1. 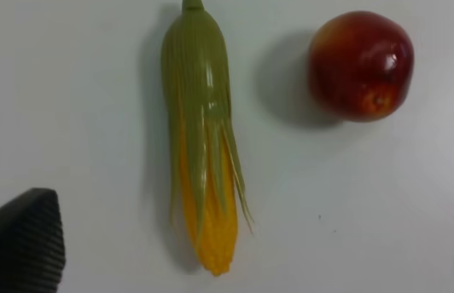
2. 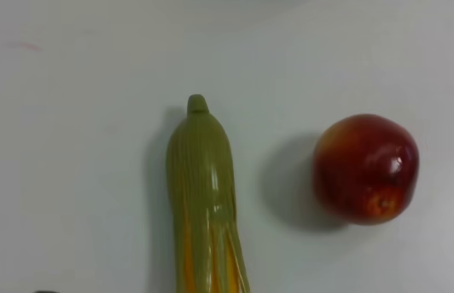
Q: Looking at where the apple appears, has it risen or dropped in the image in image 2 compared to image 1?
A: dropped
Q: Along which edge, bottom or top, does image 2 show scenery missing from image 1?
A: top
